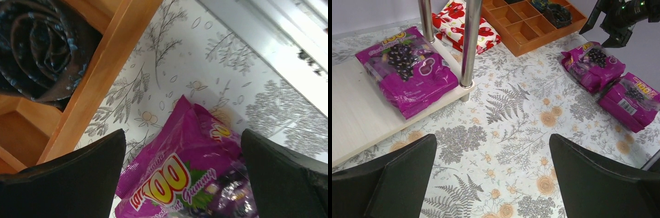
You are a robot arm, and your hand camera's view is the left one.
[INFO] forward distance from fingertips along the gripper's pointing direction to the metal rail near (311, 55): 6.2 centimetres.
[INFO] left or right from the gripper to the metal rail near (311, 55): Right.
